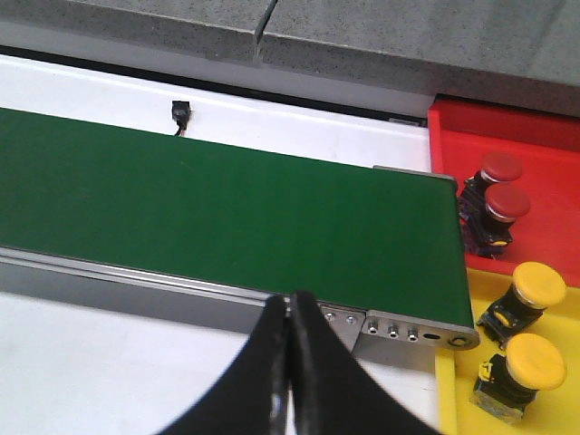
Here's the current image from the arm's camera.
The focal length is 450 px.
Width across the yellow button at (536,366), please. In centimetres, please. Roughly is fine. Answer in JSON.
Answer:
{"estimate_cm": 4}
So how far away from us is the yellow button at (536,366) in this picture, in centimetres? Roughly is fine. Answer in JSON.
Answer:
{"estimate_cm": 29}
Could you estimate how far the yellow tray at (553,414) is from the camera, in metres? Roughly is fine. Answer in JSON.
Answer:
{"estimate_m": 0.34}
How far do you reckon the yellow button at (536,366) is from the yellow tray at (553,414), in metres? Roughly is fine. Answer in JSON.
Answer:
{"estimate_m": 0.09}
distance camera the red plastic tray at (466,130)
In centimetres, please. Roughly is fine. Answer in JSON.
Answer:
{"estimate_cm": 56}
